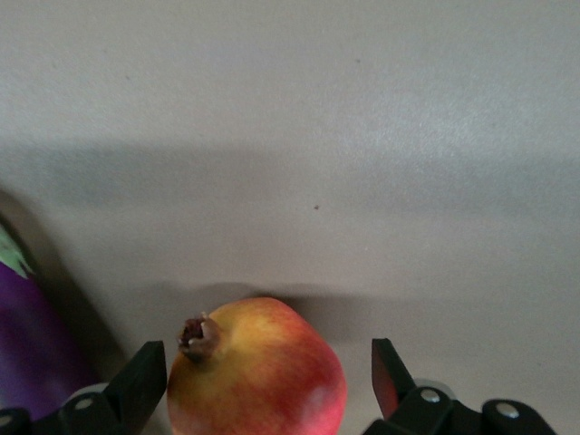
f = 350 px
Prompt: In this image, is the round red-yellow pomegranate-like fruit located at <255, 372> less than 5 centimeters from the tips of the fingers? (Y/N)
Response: Y

